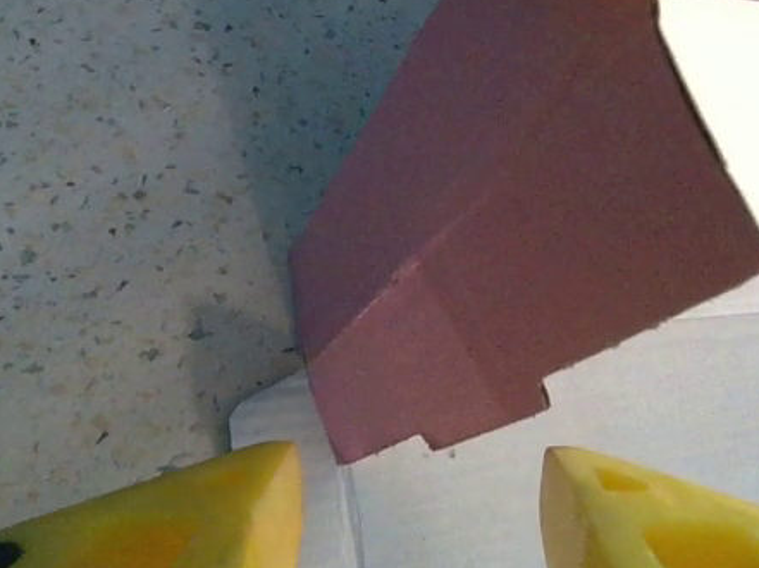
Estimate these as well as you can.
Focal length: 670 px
1. How much do I need to move up or down, in my own frame, to center the gripper on the paper box at (532, 205)?
4.0 cm up
2. Operator check: the paper box at (532, 205) left or right of TCP?
right
